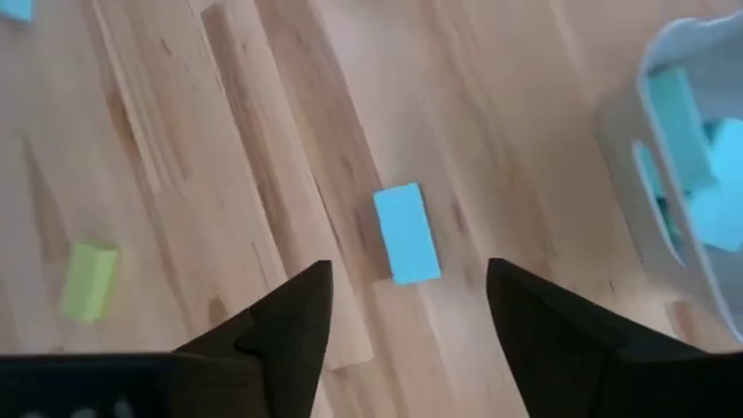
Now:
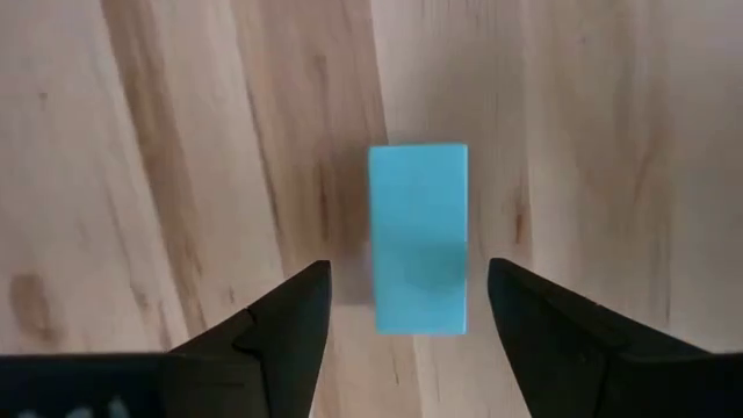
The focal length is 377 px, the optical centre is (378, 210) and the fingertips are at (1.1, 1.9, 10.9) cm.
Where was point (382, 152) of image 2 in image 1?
[379, 196]
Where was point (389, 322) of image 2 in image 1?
[400, 277]
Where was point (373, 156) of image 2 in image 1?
[375, 198]
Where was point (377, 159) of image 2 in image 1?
[378, 200]
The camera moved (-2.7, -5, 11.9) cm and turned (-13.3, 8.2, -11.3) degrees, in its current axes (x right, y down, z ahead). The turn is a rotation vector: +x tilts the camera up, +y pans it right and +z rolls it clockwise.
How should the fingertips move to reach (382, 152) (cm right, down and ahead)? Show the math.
In image 1: (379, 196)
Lens distortion: small
With the camera's turn undone = (379, 196) rotated by (13.3, -8.2, 11.3) degrees = (336, 101)
Shift in y = 101 - 152 = -51 px
Pixels from centre = 101 - 210 = -109 px
Depth = (focal length * move down - pixels from centre * move ahead) / shift = (377 * (-5) - (-109) * 11.9) / (-51) = (-1885 - (-1297.1)) / (-51) = -587.9 / (-51) = 11.5 cm
Right of the camera = (x - centre x) * depth / focal length = (382 - 378) * 11.5 / 377 = 0.1 cm
Down from the camera = (y - centre y) * depth / focal length = (152 - 210) * 11.5 / 377 = -1.8 cm
From the fingertips = (right, down, depth) - fingertips = (0.1, -1.8, 11.5) - (1.1, 1.9, 10.9) = (-1.0, -3.7, 0.6) cm
Is that point where the fingertips would close? no
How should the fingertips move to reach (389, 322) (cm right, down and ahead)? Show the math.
In image 1: (400, 277)
Lens distortion: small
With the camera's turn undone = (400, 277) rotated by (13.3, -8.2, 11.3) degrees = (341, 187)
Shift in y = 187 - 322 = -135 px
Pixels from centre = 187 - 210 = -23 px
Depth = (focal length * move down - pixels from centre * move ahead) / shift = (377 * (-5) - (-23) * 11.9) / (-135) = (-1885 - (-273.7)) / (-135) = -1611.3 / (-135) = 11.9 cm
Right of the camera = (x - centre x) * depth / focal length = (389 - 378) * 11.9 / 377 = 0.3 cm
Down from the camera = (y - centre y) * depth / focal length = (322 - 210) * 11.9 / 377 = 3.5 cm
From the fingertips = (right, down, depth) - fingertips = (0.3, 3.5, 11.9) - (1.1, 1.9, 10.9) = (-0.8, 1.6, 1.0) cm
Is that point where the fingertips would close? no
